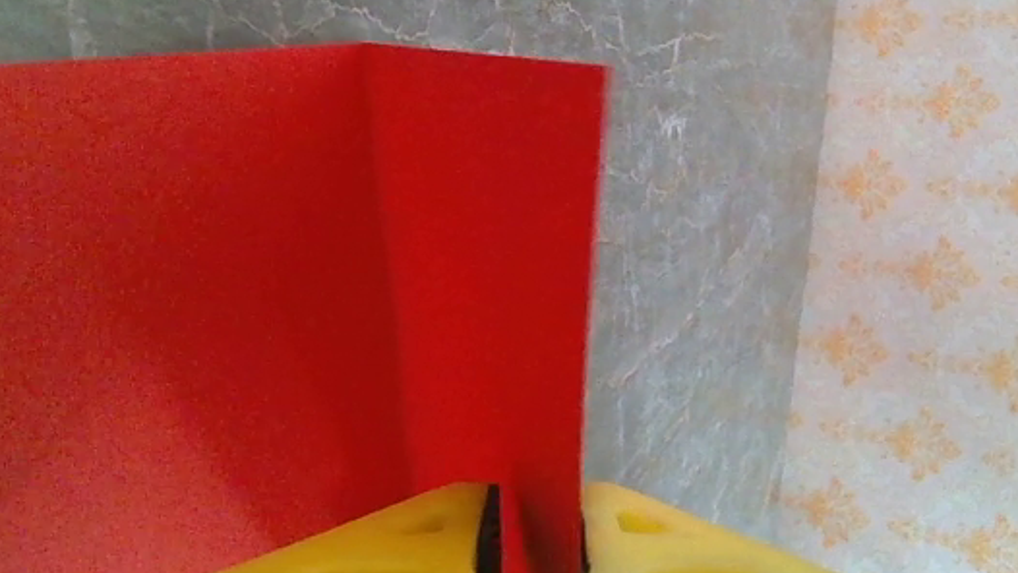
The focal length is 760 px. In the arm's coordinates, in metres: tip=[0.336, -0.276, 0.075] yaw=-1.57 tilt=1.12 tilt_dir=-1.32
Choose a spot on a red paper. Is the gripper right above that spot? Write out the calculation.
Red paper: at (252, 299)
Going straight down, the gripper lands at: (237, 437)
Error right in the picture ≈ 0.006 m
Error up in the picture ≈ 0.021 m
Picture right, in the arm's axes = (cos(yaw), sin(yaw)) = (cos(-1.57), sin(-1.57)) = (0.001, -1.000)
Picture up, in the arm's axes = (-sin(yaw), cos(yaw)) = (1.000, 0.001)
Move = error right · picture right + error up · picture up = 0.006 · (0.001, -1.000) + 0.021 · (1.000, 0.001) = (0.021, -0.006) m
Target = tip + move = (0.336, -0.276) + (0.021, -0.006) = (0.357, -0.282) m
Length of the move = √(0.021² + (-0.006)²) = 0.022 m
Lined up (within 0.02 m)? 0.022 ≥ 0.02, so no
